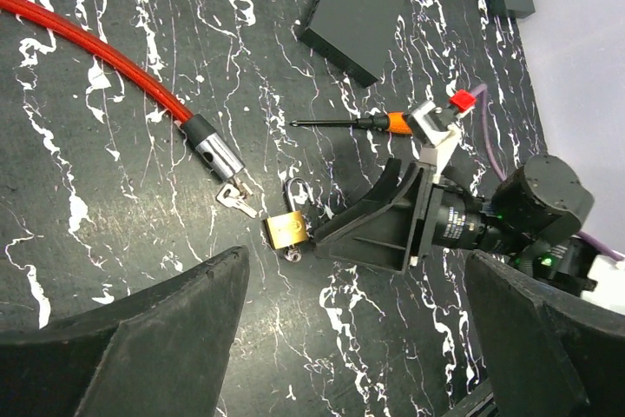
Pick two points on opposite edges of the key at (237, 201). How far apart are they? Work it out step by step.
True size ~ 4.2 cm
Opposite edges: (220, 189), (257, 216)
Size in pixels = sqrt((257 - 220)**2 + (216 - 189)**2) = 46 px
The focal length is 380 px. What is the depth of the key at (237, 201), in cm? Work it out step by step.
Depth = focal length * true size / size in pixels = 380 * 4.2 / 46 = 34.7 cm
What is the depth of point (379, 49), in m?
0.448
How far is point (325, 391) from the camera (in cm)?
38.7
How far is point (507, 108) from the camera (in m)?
0.643
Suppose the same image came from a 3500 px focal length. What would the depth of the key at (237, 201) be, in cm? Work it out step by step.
Depth = focal length * true size / size in pixels = 3500 * 4.2 / 46 = 319.6 cm
